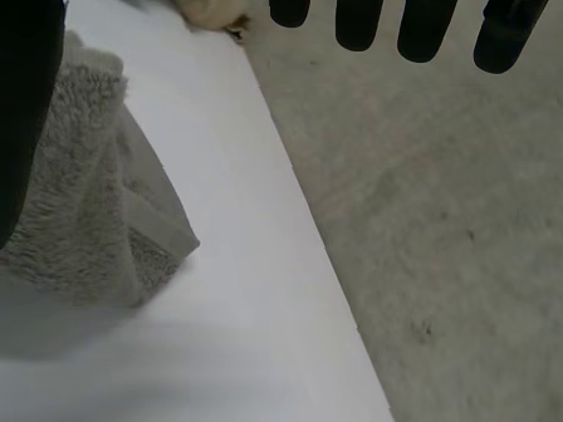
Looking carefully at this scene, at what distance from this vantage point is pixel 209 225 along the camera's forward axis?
43.9 cm

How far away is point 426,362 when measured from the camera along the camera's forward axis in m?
0.55

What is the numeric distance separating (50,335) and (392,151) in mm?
496

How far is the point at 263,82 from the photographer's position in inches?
31.89

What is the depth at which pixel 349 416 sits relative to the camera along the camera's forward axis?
468 millimetres

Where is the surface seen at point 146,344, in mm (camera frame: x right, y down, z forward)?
(-84, 83, 301)

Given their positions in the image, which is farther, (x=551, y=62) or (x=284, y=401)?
(x=551, y=62)

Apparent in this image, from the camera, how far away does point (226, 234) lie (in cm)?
45.7

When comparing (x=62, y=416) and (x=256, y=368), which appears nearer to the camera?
(x=62, y=416)

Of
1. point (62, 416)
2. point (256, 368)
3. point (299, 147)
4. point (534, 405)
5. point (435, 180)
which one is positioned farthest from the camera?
point (299, 147)

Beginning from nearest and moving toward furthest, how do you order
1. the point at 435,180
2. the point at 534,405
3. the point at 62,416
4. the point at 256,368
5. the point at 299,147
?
the point at 62,416
the point at 256,368
the point at 534,405
the point at 435,180
the point at 299,147

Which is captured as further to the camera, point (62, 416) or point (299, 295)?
point (299, 295)

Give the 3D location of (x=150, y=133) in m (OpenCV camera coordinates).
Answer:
(-0.118, -0.069, 0.441)

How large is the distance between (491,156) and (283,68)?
1.195 ft

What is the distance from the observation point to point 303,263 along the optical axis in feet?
1.87

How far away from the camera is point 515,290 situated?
1.714 ft

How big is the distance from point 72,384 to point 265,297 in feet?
0.75

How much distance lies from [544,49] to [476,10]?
10.5cm

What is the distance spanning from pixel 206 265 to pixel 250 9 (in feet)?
2.04

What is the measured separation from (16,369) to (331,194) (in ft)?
1.65

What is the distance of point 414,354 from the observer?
563 millimetres

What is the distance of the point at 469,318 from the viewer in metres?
0.54

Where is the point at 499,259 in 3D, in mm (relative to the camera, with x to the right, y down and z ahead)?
(235, 53, 540)
